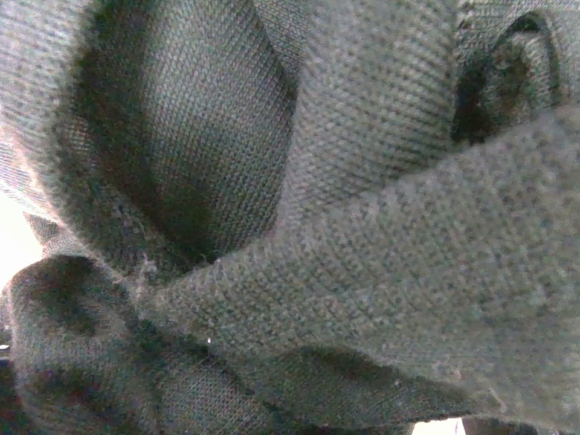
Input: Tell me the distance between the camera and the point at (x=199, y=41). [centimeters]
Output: The point at (x=199, y=41) sits about 6.5 centimetres away.
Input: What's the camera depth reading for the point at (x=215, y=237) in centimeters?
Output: The camera is 7.6 centimetres from the point at (x=215, y=237).
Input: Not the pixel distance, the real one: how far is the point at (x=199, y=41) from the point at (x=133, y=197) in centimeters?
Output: Around 3.0 centimetres, point to point.
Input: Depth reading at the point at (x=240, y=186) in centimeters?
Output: I'd estimate 7.1 centimetres.
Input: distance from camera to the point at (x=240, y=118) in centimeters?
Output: About 6.8 centimetres.
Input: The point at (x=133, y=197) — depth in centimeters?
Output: The camera is 7.5 centimetres from the point at (x=133, y=197).
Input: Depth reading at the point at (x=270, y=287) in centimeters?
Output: Looks like 6.1 centimetres.
